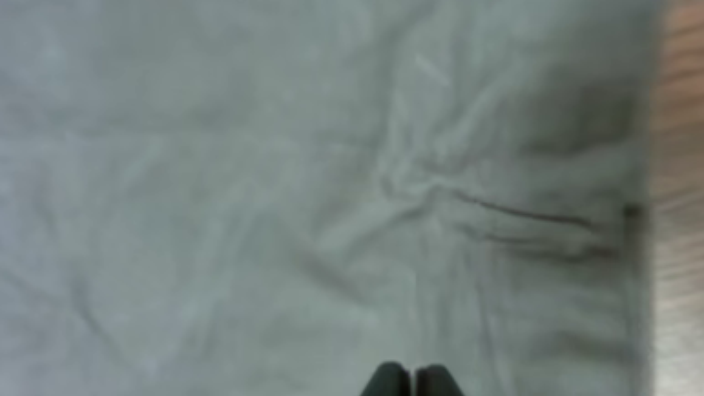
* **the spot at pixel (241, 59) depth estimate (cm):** 24.3
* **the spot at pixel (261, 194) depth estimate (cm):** 26.1
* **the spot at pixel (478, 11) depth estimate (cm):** 20.0
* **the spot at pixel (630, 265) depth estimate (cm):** 20.9
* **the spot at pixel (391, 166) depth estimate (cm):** 23.3
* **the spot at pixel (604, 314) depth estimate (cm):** 21.9
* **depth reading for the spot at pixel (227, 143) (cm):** 25.9
